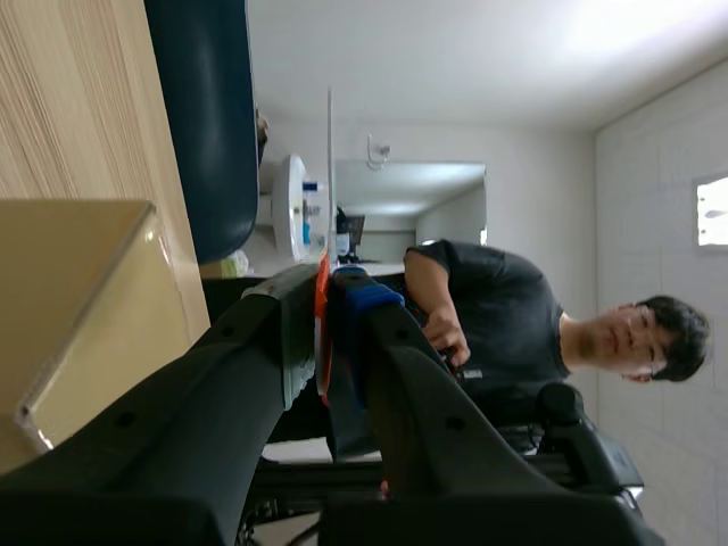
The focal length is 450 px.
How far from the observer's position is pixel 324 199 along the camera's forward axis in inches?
101.21

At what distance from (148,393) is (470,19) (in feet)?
6.141

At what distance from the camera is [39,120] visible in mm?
258

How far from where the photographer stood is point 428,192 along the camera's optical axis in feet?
9.904

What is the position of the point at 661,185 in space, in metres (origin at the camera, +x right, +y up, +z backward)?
(1.430, 0.416, -2.167)

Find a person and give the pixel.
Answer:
(502, 329)

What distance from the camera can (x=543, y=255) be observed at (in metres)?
2.652

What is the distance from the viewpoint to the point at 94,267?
135 mm

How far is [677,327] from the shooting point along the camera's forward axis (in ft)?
3.024

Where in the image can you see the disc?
[331,205]

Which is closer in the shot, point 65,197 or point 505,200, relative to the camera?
point 65,197

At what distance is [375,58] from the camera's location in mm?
1927

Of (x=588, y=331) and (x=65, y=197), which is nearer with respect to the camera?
(x=65, y=197)

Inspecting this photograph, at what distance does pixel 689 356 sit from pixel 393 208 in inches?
97.45

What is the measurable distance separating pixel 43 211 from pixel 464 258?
92.6 centimetres

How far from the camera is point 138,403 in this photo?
0.218 feet

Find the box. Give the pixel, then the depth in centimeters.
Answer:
(81, 307), 12.1 centimeters

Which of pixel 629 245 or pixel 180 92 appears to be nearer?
pixel 180 92

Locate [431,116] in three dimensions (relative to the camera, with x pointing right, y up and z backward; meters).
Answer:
(0.346, 0.873, -2.523)

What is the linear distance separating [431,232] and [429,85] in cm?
141.8
